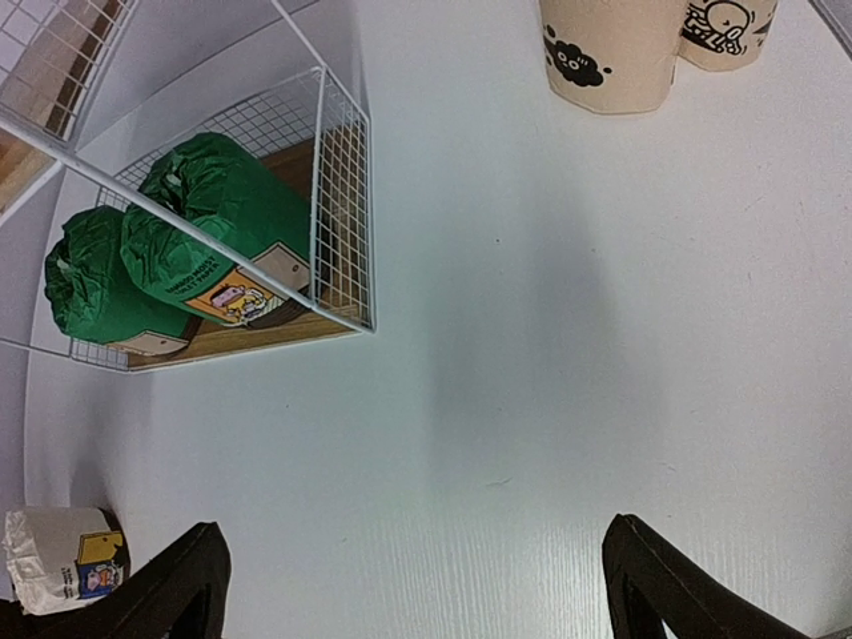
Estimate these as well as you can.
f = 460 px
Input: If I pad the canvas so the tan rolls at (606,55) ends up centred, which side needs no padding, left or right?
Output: Left
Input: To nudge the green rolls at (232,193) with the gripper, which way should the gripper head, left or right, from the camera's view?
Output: Left
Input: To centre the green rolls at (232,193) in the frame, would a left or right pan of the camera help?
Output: Left
